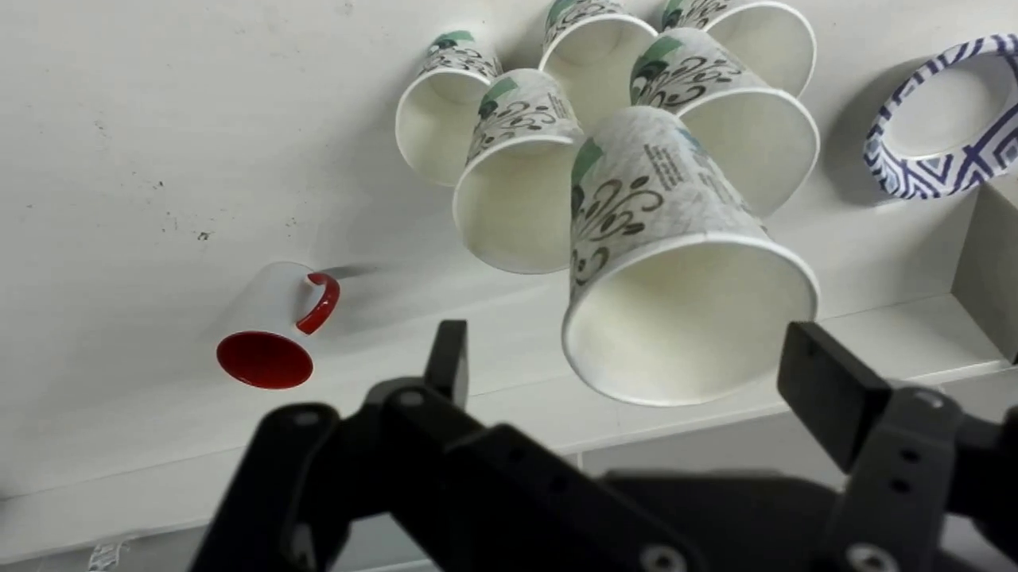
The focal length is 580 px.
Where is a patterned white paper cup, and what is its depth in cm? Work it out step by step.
Position in the image: (436, 112)
Opposite edges: (416, 172), (471, 34)
Size in the image = √((471 - 416)² + (172 - 34)²) = 149 px
Physical size ≈ 11.4 cm
Distance from the camera = focal length · physical size / size in the image = 580 · 11.4 / 149 = 44.4 cm
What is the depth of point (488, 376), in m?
0.763
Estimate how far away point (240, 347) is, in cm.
57.0
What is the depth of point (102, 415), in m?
0.795
